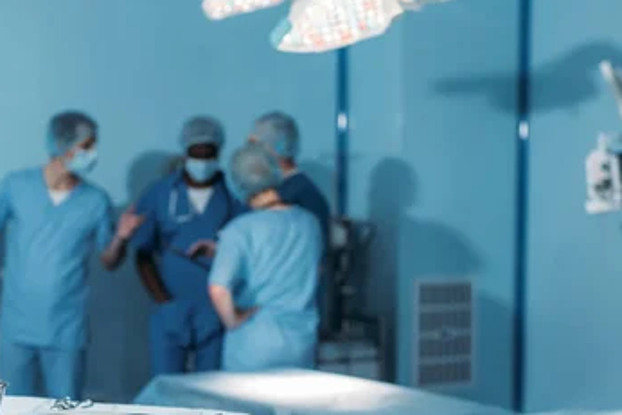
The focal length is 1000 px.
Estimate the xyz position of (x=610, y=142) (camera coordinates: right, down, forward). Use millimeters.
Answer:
(1230, -264, 4196)

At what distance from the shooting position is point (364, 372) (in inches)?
179

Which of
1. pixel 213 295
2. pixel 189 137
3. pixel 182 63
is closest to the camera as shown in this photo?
pixel 213 295

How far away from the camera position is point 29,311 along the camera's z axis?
3.85 metres

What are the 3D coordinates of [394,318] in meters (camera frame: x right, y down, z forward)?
(0.41, 0.55, 4.96)

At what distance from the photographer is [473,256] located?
17.0ft

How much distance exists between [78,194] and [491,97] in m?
2.28

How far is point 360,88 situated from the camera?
209 inches

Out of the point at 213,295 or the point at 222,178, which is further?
the point at 222,178

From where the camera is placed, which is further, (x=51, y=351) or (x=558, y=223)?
(x=558, y=223)

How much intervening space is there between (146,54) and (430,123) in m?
1.44

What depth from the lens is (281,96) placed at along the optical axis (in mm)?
5276

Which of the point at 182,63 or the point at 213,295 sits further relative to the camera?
the point at 182,63

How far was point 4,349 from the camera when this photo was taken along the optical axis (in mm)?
3899

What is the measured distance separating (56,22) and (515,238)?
255 centimetres

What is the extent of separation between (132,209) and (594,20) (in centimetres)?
235

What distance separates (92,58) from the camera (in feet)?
15.5

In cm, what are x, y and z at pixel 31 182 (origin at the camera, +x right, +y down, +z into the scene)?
(-112, -10, 395)

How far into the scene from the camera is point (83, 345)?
156 inches

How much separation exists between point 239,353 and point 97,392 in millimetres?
1563

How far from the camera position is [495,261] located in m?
5.23

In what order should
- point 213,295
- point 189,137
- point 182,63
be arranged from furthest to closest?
point 182,63 → point 189,137 → point 213,295

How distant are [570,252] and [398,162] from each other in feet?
3.14
